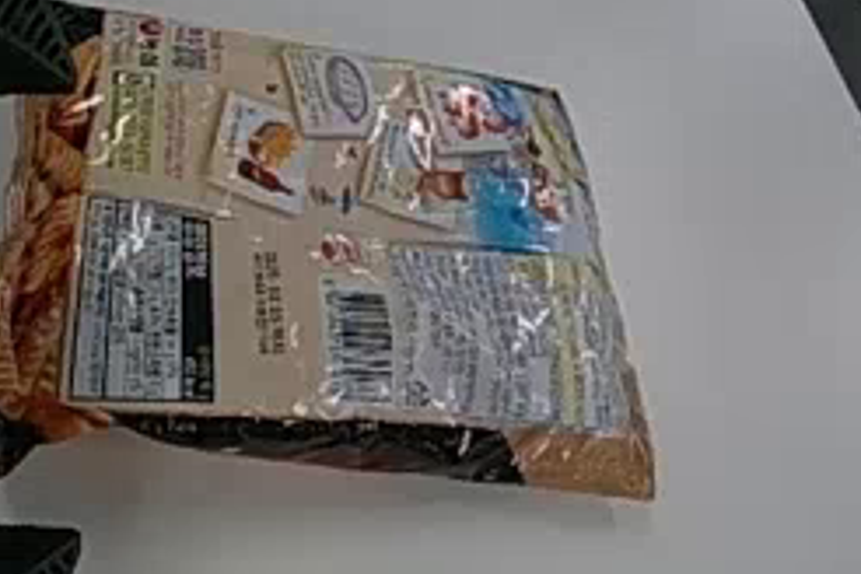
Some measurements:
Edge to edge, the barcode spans 1.9 cm.
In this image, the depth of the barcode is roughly 22.1 cm.
